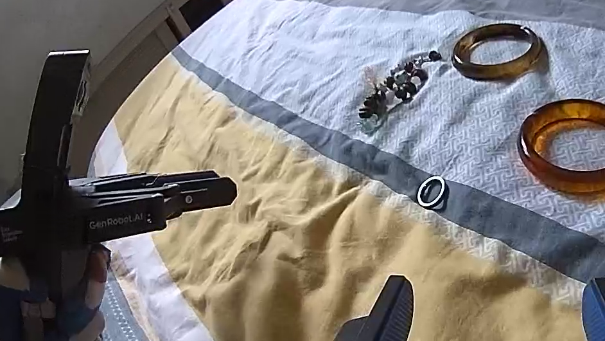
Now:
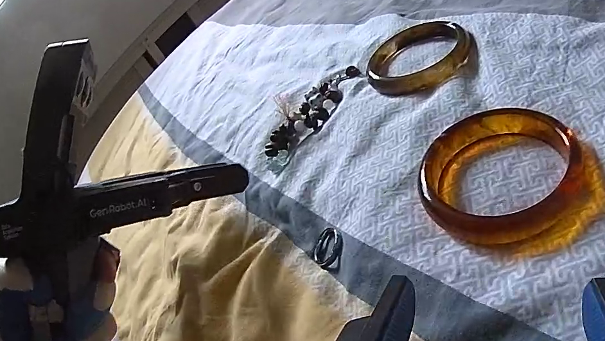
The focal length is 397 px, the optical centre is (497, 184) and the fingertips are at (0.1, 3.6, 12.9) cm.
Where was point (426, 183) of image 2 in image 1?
[526, 145]
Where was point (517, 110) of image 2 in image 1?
[588, 101]
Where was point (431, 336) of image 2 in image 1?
[536, 253]
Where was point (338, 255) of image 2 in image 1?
[444, 198]
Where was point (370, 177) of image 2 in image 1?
[471, 140]
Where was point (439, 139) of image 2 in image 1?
[532, 117]
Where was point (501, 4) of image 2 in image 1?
[563, 16]
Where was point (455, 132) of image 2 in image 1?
[542, 112]
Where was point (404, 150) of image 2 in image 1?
[498, 122]
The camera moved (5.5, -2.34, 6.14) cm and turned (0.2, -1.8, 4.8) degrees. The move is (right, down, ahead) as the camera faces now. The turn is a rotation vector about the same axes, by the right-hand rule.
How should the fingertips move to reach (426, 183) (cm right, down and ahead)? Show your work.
In image 1: (526, 145)
Lens distortion: small
Corrected for the turn = (526, 145) rotated by (-0.2, 1.8, -4.8) degrees = (535, 143)
Parallax in x = 535 - 426 = 109 px
Pixels from centre = 535 - 497 = 38 px
Depth = (focal length * move right - pixels from centre * move ahead) / parallax = (397 * 5.5 - 38 * 6.14) / 109 = (2183.5 - 233.32) / 109 = 1950.18 / 109 = 17.9 cm
Right of the camera = (x - centre x) * depth / focal length = (426 - 497) * 17.9 / 397 = -3.2 cm
Down from the camera = (y - centre y) * depth / focal length = (183 - 184) * 17.9 / 397 = 0.0 cm
From the fingertips = (right, down, depth) - fingertips = (-3.2, 0.0, 17.9) - (0.1, 3.6, 12.9) = (-3.3, -3.6, 5.0) cm
Is that point where the fingertips would close? no
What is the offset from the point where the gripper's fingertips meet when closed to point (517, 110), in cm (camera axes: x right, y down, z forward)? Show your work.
In image 1: (588, 101)
Lens distortion: small
Corrected for the turn = (588, 101) rotated by (-0.2, 1.8, -4.8) degrees = (594, 94)
Parallax in x = 594 - 517 = 77 px
Pixels from centre = 594 - 497 = 97 px
Depth = (focal length * move right - pixels from centre * move ahead) / parallax = (397 * 5.5 - 97 * 6.14) / 77 = (2183.5 - 595.58) / 77 = 1587.92 / 77 = 20.6 cm
Right of the camera = (x - centre x) * depth / focal length = (517 - 497) * 20.6 / 397 = 1.0 cm
Down from the camera = (y - centre y) * depth / focal length = (110 - 184) * 20.6 / 397 = -3.8 cm
From the fingertips = (right, down, depth) - fingertips = (1.0, -3.8, 20.6) - (0.1, 3.6, 12.9) = (0.9, -7.4, 7.7) cm
Is that point where the fingertips would close? no
